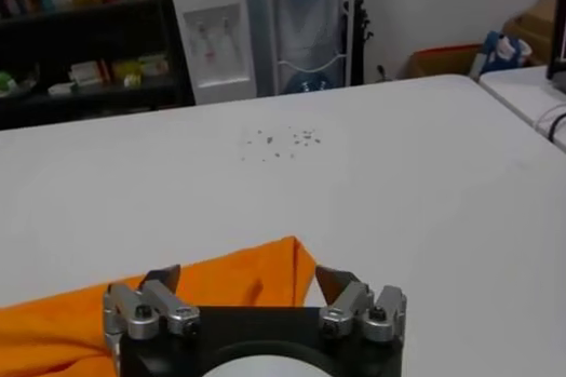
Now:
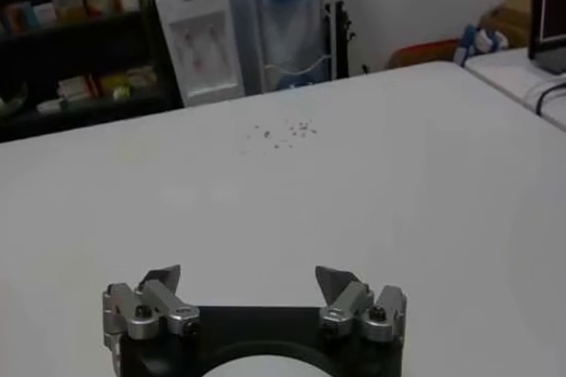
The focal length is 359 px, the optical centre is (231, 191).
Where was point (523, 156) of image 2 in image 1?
[530, 183]
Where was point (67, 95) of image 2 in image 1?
[79, 79]
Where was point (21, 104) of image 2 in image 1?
[32, 86]
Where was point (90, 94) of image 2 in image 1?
[101, 79]
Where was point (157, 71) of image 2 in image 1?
[169, 60]
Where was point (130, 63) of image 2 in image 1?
[143, 50]
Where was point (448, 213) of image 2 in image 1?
[447, 239]
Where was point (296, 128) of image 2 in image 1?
[300, 136]
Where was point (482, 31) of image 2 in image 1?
[505, 39]
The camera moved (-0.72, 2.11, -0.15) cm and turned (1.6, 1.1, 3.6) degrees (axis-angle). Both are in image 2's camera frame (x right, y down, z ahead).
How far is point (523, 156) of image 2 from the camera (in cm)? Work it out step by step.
In image 1: (530, 183)
Lens distortion: small
Without the rotation = (530, 183) rotated by (-1.6, -1.1, -3.6) degrees = (517, 175)
Parallax in y = 175 - 156 = 19 px
Pixels from centre = 175 - 191 = -16 px
Depth = (focal length · move down - pixels from centre · move ahead) / parallax = (359 · 2.11 - (-16) · (-0.15)) / 19 = (757.49 - 2.4) / 19 = 755.09 / 19 = 39.7 cm
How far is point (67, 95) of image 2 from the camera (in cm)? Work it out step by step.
In image 1: (79, 79)
Lens distortion: small
Without the rotation = (79, 79) rotated by (-1.6, -1.1, -3.6) degrees = (66, 99)
Parallax in y = 99 - 95 = 4 px, too small to triangulate
Depth ≈ 189.5 cm
